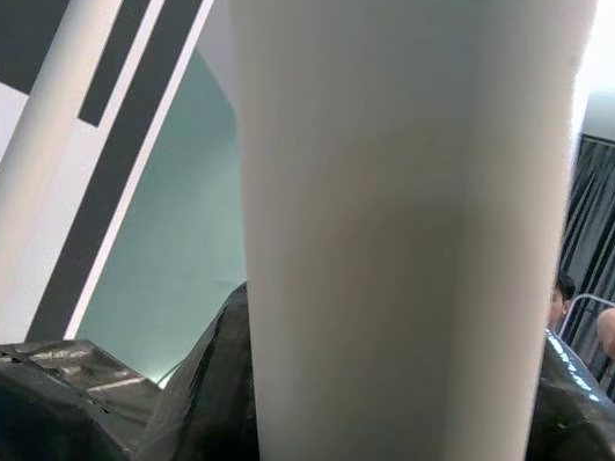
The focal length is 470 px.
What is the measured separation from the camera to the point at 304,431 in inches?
2.14

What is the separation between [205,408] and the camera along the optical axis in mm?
59

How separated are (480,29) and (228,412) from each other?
0.05 metres

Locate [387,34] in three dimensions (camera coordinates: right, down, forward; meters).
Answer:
(0.008, -0.020, 0.048)

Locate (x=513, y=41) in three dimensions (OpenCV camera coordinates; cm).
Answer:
(2.1, -2.0, 4.8)

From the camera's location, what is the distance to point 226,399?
0.06 m

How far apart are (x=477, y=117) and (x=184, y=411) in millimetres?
49

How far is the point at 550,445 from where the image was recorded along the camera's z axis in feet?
0.20

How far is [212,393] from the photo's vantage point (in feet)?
0.20

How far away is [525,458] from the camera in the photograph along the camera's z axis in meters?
0.06

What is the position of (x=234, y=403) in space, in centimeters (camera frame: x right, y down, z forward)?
(-0.9, 2.2, 6.0)

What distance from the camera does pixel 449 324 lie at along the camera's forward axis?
0.183 feet

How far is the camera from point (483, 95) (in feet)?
0.16

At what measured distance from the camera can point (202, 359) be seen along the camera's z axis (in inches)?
2.62

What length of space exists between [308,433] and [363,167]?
31 millimetres

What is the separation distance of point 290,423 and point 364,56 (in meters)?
0.04

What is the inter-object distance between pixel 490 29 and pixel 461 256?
24 millimetres
